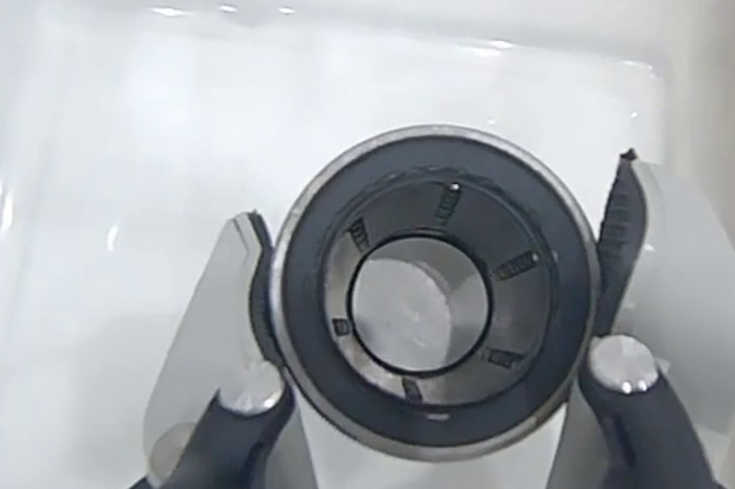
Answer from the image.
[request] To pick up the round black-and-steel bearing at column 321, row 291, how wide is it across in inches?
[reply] 1.9
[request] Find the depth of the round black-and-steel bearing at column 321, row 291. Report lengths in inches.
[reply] 4.1
